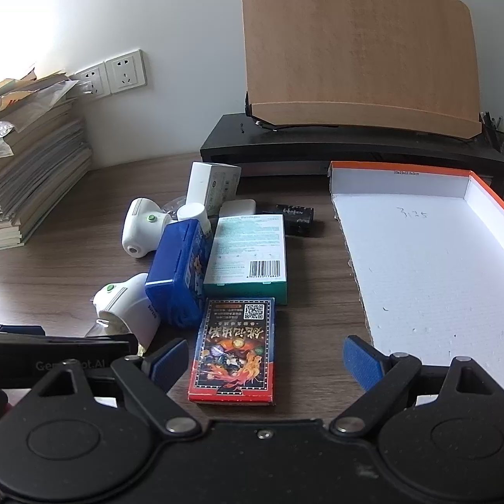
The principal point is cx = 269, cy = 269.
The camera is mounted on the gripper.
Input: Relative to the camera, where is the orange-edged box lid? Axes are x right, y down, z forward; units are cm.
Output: [18.0, 0.0, 26.2]
